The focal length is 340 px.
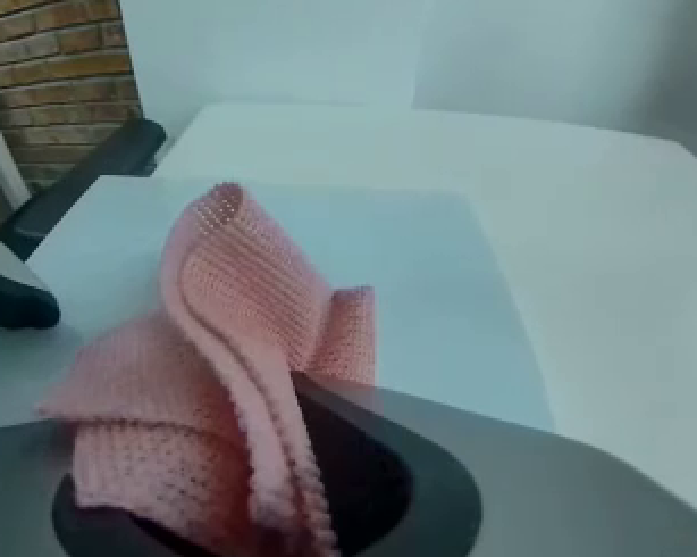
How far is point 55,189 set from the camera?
0.30 metres

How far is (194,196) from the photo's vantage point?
181mm

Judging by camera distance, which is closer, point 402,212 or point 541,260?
point 402,212

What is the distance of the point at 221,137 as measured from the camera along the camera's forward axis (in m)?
0.35

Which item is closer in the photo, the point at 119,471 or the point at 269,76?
the point at 119,471

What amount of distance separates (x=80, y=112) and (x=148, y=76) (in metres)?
0.39

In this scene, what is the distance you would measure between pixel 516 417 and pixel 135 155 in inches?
17.96

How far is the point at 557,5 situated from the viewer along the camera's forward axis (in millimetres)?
443

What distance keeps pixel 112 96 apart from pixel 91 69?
0.08 m

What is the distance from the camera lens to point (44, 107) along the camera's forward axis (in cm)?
55.7

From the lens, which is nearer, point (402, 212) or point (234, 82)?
point (402, 212)

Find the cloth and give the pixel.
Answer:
(214,389)

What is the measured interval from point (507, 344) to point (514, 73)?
61.5cm

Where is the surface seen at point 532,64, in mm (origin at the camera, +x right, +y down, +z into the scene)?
(358, -373, 529)

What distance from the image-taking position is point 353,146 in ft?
1.17

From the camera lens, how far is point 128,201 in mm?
174

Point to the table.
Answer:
(679, 278)

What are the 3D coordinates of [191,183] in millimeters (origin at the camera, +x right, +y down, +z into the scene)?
(-96, -57, 190)

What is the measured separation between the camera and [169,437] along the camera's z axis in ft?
0.24
